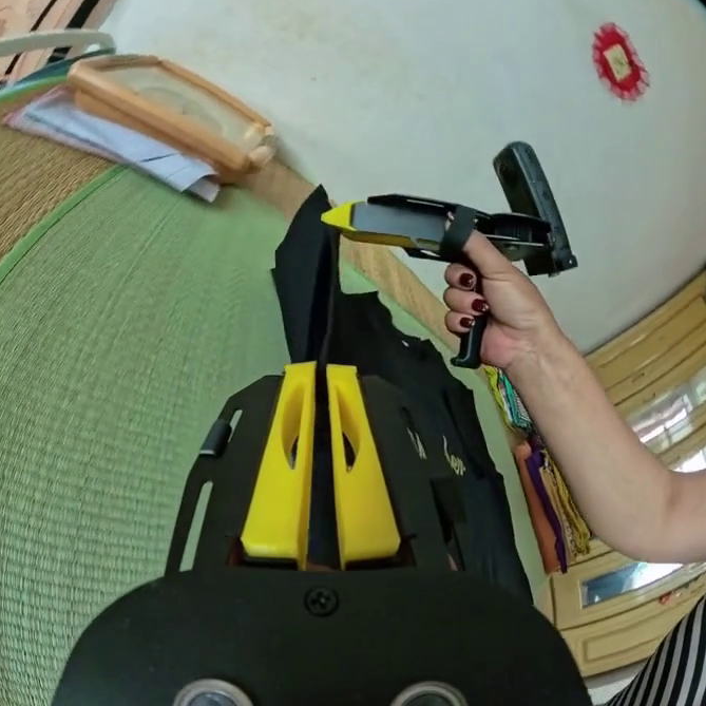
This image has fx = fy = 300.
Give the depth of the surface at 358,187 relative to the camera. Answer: 66.3 centimetres
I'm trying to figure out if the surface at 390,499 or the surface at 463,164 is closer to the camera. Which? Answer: the surface at 390,499
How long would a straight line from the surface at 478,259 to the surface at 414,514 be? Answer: 18.7 centimetres
